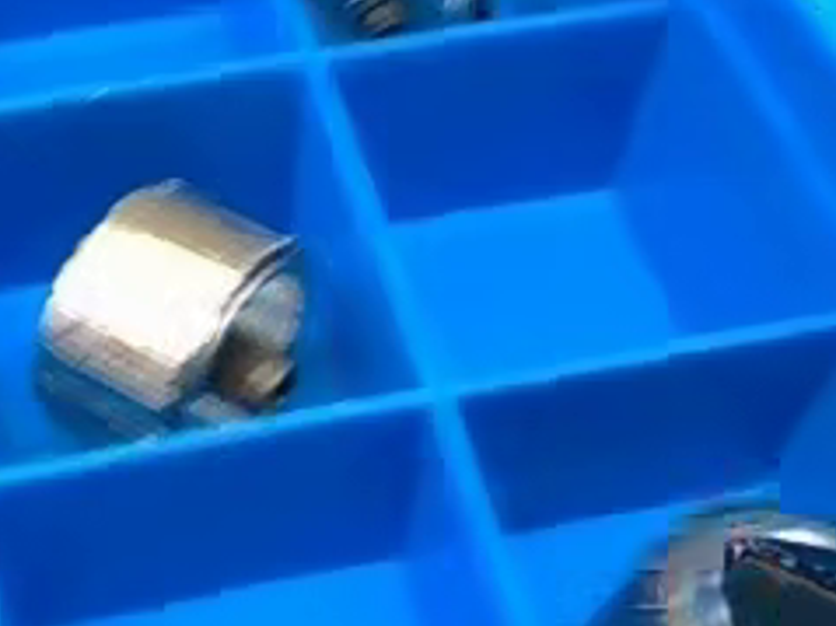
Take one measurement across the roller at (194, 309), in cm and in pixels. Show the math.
Actual size: about 3.3 cm
Opposite edges: (43, 309), (302, 309)
Size in pixels = 302 - 43 = 259 px
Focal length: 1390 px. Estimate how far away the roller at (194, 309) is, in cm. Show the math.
Depth = focal length * actual size / size in pixels = 1390 * 3.3 / 259 = 17.7 cm
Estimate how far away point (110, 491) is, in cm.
15.1
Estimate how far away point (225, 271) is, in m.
0.17
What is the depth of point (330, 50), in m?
0.18
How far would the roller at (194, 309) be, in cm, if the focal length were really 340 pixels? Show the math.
Depth = focal length * actual size / size in pixels = 340 * 3.3 / 259 = 4.3 cm
